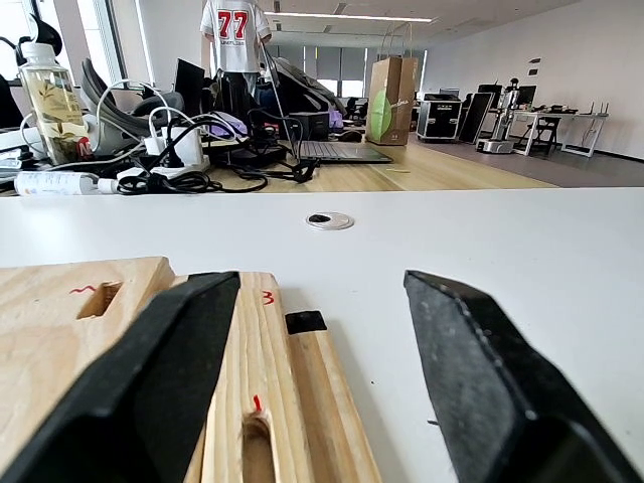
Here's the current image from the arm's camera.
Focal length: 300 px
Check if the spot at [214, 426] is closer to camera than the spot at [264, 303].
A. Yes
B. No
A
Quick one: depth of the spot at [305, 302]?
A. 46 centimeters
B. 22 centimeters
B
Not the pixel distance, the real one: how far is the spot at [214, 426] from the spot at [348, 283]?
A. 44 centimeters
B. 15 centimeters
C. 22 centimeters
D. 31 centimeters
B
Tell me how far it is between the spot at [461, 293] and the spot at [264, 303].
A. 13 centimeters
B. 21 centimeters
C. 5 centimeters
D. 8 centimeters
A
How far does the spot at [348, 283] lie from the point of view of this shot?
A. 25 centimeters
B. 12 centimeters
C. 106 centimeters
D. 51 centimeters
A
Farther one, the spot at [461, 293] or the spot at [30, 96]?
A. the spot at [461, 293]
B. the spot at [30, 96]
B
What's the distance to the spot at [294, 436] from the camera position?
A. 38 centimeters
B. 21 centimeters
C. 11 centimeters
C
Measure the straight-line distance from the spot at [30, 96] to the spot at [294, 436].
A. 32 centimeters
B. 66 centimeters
B
